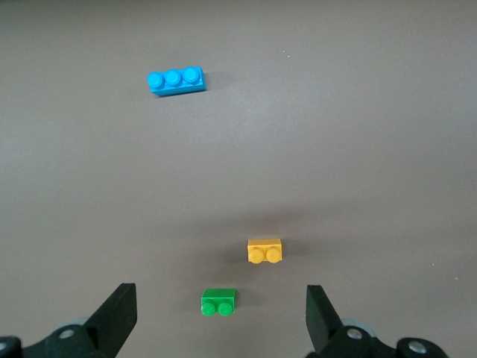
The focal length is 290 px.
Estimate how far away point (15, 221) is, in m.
0.59
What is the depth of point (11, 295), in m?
0.61
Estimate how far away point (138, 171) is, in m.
0.56
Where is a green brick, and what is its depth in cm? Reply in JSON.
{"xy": [220, 302], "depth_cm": 53.7}
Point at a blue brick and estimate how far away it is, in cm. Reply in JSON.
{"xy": [177, 79], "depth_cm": 49.1}
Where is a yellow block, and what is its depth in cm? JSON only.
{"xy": [264, 250], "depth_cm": 53.7}
